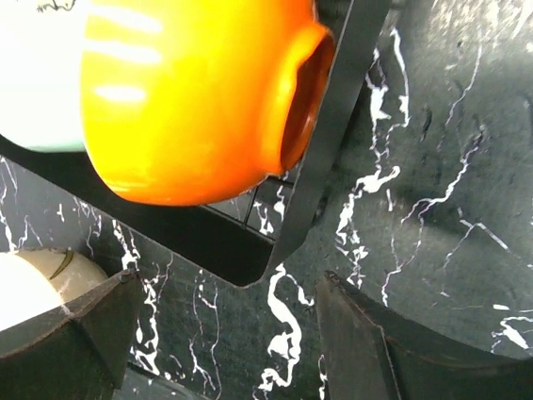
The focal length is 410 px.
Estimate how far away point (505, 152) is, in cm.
17.7
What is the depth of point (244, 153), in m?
0.14
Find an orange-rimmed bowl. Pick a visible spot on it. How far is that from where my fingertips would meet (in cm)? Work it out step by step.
Where the fingertips would meet: at (225, 279), depth ≈ 14.9 cm
Orange-rimmed bowl: at (206, 71), depth ≈ 12.0 cm
Forward = object depth − fingertip depth = 12.0 − 14.9 = -2.9 cm
Right of the fingertips ≈ -0.4 cm
Down from the fingertips ≈ -6.4 cm
Distance = √(forward² + right² + down²) = √((-2.9)² + (-0.4)² + (-6.4)²) = 7.0 cm
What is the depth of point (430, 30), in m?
0.18
